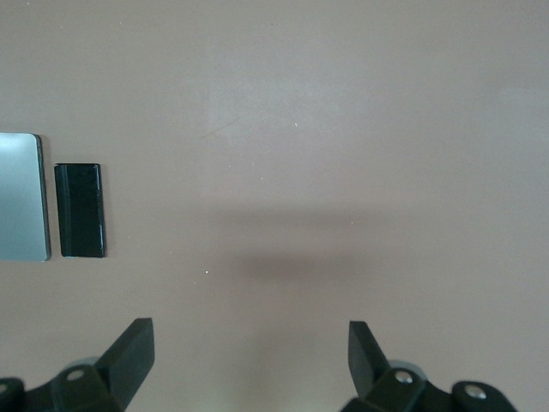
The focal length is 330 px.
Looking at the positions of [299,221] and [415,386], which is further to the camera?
[299,221]

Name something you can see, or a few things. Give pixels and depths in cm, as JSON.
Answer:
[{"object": "phone", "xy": [79, 210], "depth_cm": 54.7}]

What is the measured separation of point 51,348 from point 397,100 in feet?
2.406

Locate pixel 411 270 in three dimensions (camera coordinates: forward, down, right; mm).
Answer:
(557, 107, 227)

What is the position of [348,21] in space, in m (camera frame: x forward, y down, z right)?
(0.495, -0.280, 0.108)

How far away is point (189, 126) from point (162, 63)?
0.104m

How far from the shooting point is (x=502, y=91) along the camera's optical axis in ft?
1.665

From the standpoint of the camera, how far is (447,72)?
50.5 centimetres

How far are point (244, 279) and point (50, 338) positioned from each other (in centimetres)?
37.2

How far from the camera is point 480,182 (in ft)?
1.742

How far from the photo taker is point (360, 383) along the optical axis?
0.126 metres

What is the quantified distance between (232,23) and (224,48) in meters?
0.038

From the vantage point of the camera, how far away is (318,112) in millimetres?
519

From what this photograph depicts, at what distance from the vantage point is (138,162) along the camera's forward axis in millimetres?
538

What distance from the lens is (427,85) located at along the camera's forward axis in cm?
50.8

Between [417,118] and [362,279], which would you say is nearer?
[417,118]

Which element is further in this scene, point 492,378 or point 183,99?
point 492,378

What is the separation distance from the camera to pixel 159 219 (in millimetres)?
553
